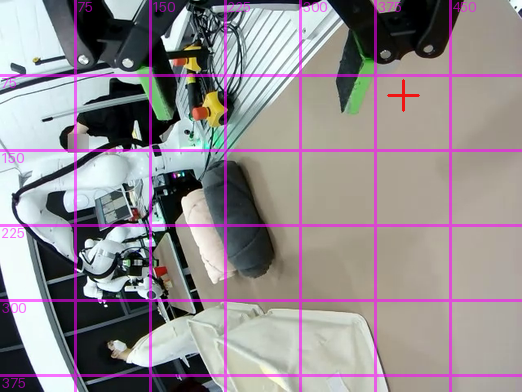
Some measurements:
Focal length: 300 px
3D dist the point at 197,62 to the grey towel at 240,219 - 24.3 inches
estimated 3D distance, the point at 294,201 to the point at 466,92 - 11.0 inches
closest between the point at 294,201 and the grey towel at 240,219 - The point at 294,201
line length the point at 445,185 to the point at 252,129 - 12.6 inches
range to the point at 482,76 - 6.6 inches
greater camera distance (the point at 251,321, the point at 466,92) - The point at 251,321
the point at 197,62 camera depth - 34.3 inches
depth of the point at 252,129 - 18.6 inches
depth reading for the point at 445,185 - 8.8 inches
